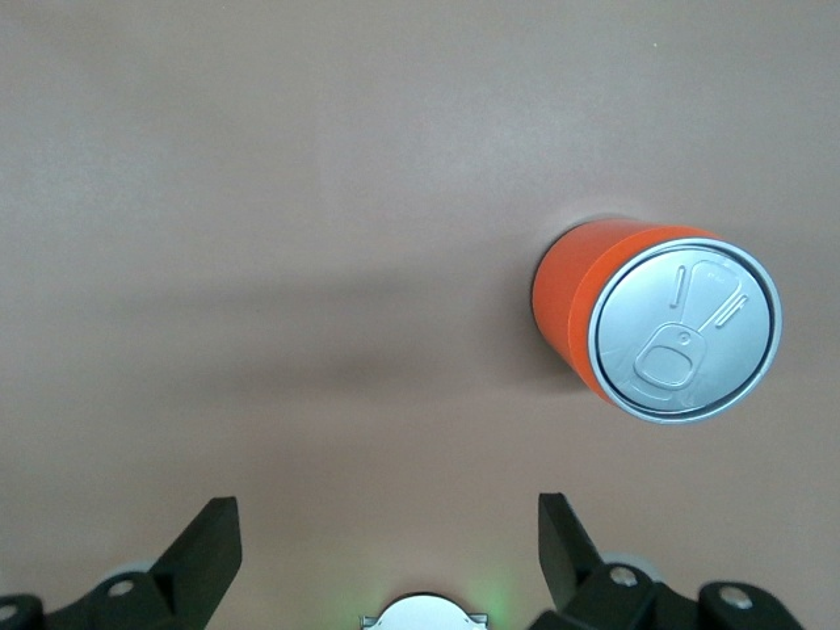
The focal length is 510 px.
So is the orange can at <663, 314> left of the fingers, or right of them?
Right for the orange can at <663, 314>.

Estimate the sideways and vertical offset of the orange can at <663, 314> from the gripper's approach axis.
You'd move 233 mm to the right and 27 mm up.

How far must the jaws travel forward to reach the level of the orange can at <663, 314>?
That'd be 302 mm.

